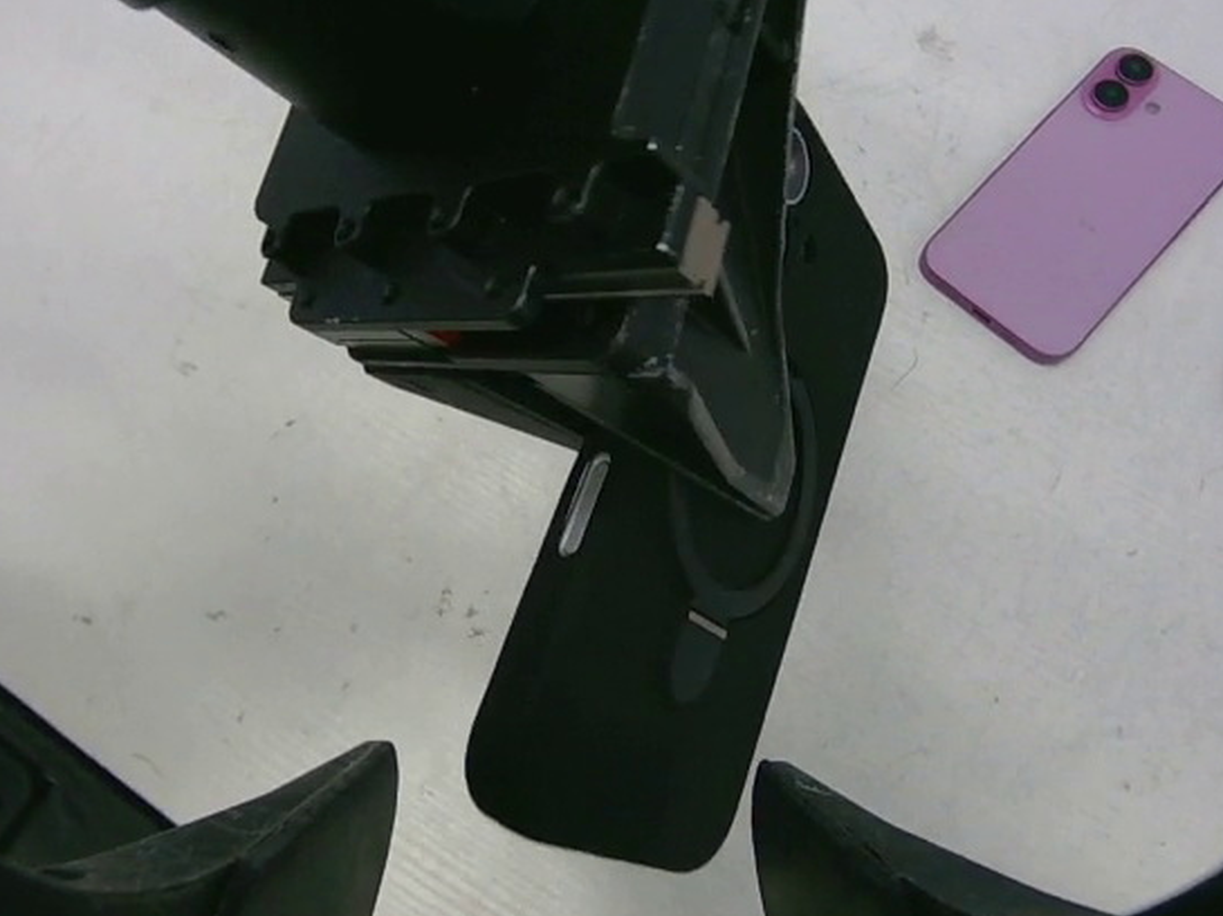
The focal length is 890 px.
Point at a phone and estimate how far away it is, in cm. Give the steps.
Position in the image: (1098, 191)
Edge pixels: (1023, 142), (1154, 258)
Apparent size = √((1154 - 1023)² + (258 - 142)²) = 175 px
True size ≈ 6.4 cm
Depth = focal length · true size / apparent size = 890 · 6.4 / 175 = 32.5 cm
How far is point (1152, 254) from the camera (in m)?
0.324
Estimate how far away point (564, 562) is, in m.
0.159
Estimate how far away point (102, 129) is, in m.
0.355
